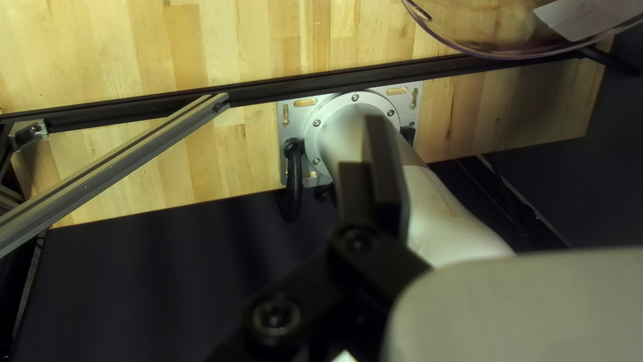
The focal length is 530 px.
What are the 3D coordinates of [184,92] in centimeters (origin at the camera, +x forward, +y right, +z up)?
(58.0, -15.2, 9.8)

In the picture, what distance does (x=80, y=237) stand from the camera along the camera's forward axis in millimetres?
941

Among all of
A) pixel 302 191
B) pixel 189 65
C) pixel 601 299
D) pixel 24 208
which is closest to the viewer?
pixel 601 299

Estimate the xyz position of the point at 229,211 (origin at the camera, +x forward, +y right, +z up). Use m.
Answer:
(0.996, -0.173, -0.056)

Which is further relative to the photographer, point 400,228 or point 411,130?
point 411,130

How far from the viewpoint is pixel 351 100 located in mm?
608

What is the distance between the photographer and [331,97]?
2.002ft

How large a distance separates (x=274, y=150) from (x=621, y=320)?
0.60 meters

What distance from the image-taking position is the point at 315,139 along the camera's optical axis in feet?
2.00

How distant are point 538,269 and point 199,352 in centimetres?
73.5

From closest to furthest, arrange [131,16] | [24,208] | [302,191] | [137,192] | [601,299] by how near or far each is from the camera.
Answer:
[601,299]
[24,208]
[131,16]
[137,192]
[302,191]

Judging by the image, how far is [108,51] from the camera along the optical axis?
0.53m

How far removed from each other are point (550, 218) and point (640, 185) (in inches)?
6.84

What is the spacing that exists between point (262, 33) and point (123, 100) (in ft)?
0.55

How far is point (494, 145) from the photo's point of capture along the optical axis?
75.4 centimetres

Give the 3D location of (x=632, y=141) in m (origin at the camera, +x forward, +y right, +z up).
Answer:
(0.722, 0.422, 0.054)

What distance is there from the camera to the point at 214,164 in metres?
0.65

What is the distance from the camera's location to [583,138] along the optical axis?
79.2 centimetres

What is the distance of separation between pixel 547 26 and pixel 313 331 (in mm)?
430

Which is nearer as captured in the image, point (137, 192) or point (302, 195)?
point (137, 192)

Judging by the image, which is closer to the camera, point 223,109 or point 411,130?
point 223,109

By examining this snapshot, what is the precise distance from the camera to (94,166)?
465 millimetres

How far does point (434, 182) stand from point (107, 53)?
35.2cm
